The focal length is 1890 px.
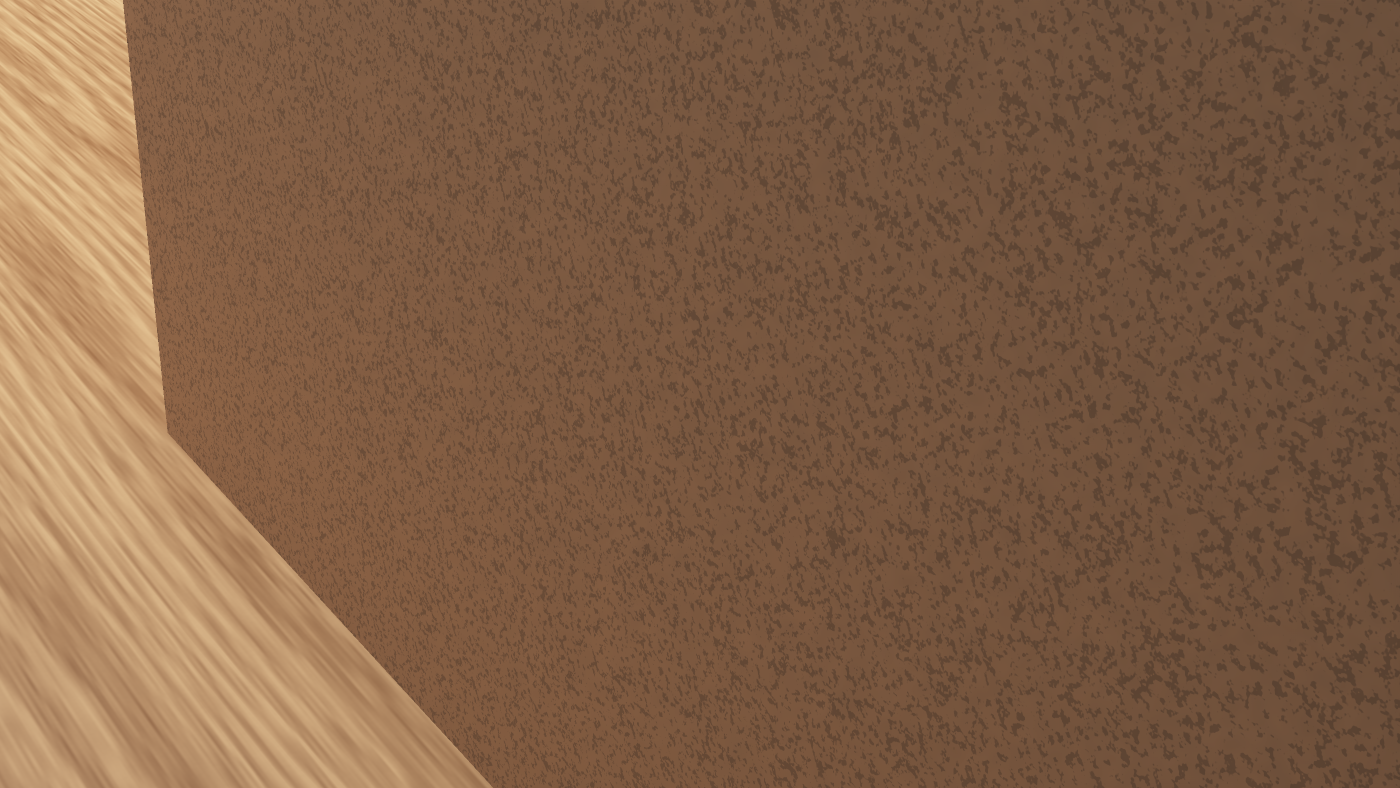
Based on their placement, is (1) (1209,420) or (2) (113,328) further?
(2) (113,328)

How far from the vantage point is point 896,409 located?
16.2cm

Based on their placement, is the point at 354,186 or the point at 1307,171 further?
the point at 354,186

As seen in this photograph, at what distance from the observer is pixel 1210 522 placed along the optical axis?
0.135 m

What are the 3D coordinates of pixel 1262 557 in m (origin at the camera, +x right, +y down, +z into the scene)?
(0.039, 0.011, 0.132)

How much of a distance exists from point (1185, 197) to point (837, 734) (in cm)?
7.3

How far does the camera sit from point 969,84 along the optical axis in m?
0.145

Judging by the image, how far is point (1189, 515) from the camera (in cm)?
13.7

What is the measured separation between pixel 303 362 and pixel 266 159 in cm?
3.0

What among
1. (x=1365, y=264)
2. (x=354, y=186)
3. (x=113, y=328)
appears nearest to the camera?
(x=1365, y=264)

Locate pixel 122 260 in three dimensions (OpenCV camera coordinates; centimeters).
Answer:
(-12.3, -2.9, 40.3)

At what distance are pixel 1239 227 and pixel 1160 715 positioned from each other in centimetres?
4.0

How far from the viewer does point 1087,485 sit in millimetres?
145

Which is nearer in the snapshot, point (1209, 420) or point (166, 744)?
point (1209, 420)

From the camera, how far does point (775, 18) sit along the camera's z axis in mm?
163

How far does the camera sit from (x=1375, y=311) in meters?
0.119

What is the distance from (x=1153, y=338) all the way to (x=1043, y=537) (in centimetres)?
2.2

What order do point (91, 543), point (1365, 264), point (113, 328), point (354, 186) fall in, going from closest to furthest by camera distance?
point (1365, 264) < point (354, 186) < point (91, 543) < point (113, 328)

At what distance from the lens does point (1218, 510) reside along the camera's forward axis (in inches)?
5.29

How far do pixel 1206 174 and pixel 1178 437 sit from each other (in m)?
0.020

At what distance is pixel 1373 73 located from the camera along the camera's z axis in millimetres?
115

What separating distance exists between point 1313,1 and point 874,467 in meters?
0.062

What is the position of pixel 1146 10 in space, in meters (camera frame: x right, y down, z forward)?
(0.031, -0.026, 0.129)
